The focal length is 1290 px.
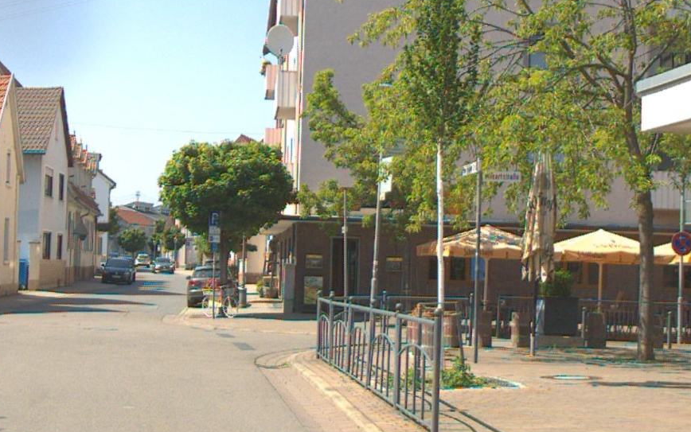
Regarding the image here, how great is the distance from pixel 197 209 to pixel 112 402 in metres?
23.9

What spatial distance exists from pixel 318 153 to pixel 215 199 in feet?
15.5

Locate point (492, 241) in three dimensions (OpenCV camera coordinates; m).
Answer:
(3.78, 0.63, 33.69)

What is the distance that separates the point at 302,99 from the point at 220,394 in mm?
26714

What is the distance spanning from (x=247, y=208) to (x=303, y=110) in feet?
15.6

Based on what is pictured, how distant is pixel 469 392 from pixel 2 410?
16.6 feet

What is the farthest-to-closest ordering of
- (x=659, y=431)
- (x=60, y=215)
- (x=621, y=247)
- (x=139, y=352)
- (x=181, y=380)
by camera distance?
1. (x=60, y=215)
2. (x=621, y=247)
3. (x=139, y=352)
4. (x=181, y=380)
5. (x=659, y=431)

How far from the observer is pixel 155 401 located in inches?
543

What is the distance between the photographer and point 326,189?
116 ft

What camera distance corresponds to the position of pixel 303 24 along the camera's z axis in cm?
4149

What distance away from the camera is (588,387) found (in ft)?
48.9

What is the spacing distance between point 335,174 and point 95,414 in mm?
28293

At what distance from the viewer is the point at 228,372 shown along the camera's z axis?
17923 millimetres

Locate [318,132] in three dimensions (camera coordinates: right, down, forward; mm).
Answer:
(-839, -2500, 40506)

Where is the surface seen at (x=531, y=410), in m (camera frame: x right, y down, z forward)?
(1.78, 1.79, 12.52)

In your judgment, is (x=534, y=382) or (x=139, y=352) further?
(x=139, y=352)

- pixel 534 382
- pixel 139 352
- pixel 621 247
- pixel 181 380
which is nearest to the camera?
pixel 534 382

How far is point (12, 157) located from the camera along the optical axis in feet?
159

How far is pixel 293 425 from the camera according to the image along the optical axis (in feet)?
38.3

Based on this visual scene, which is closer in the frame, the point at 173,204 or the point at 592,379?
the point at 592,379

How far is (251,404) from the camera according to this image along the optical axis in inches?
532

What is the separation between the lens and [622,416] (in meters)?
12.2

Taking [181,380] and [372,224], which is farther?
[372,224]
